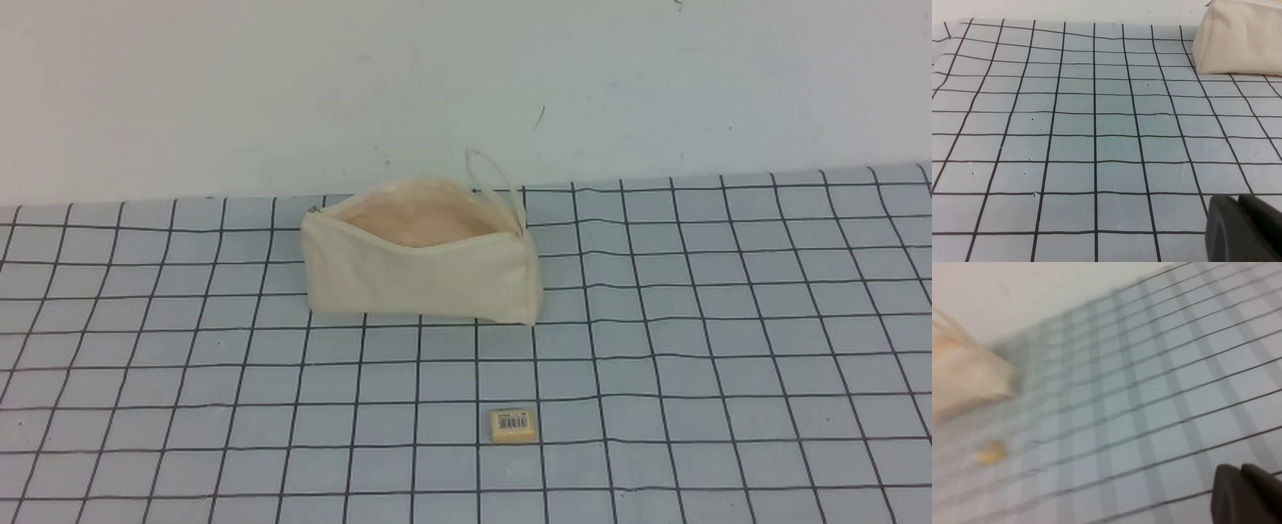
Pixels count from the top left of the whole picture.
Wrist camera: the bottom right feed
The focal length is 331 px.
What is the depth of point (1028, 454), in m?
0.438
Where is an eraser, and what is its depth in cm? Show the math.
Pixel: (991, 452)
Endpoints: (980, 463), (1003, 442)
Size in the image = sqrt((1003 - 980)**2 + (463 - 442)**2) = 31 px
Real size ~ 4.2 cm
Distance = focal length * real size / size in the image = 331 * 4.2 / 31 = 44.8 cm
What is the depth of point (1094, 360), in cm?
50.4
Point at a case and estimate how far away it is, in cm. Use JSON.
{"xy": [962, 376], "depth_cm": 51.8}
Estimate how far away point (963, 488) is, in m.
0.462
